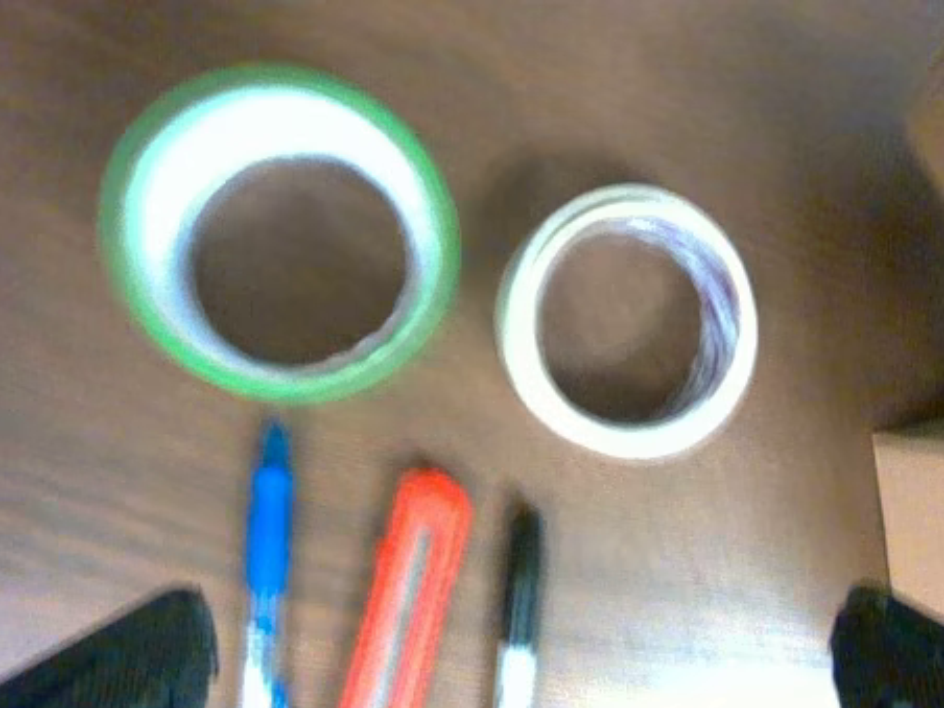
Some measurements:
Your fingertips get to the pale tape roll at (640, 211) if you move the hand 4.1 cm right, 1.7 cm up and 18.0 cm forward.
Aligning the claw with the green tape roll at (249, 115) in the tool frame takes 8.2 cm left and 5.4 cm up.
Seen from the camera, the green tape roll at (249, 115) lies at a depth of 20.0 cm.
